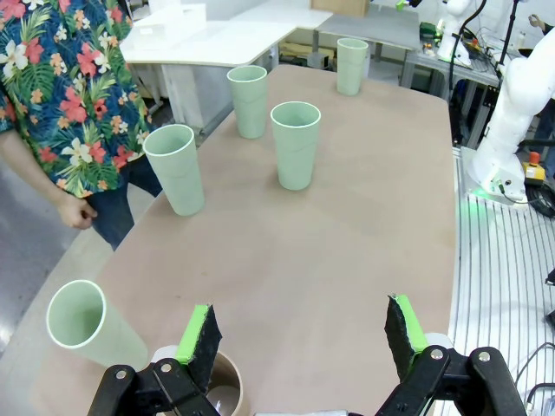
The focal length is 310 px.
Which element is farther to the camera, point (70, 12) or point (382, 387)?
point (70, 12)

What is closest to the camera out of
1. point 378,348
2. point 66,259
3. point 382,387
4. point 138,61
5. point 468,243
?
point 382,387

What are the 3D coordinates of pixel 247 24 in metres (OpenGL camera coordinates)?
(-0.165, 1.014, -1.474)

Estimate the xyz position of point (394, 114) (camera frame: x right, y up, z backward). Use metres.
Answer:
(0.330, 0.281, -0.826)

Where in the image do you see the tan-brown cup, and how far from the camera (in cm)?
(226,390), 38.2 cm

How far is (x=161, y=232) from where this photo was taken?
57.1 cm

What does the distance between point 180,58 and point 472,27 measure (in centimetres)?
258.5

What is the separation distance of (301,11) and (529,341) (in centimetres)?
235.7

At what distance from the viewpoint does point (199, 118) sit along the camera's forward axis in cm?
231.8

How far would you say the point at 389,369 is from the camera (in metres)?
0.399

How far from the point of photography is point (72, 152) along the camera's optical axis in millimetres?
624

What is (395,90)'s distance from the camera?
92.8 cm

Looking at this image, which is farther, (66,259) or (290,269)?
(66,259)

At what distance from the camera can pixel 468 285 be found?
0.629m

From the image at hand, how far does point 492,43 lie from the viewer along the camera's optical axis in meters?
1.863

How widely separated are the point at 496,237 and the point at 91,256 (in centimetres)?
194.1

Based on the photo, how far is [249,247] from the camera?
54.8 centimetres

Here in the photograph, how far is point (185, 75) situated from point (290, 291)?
2045 millimetres
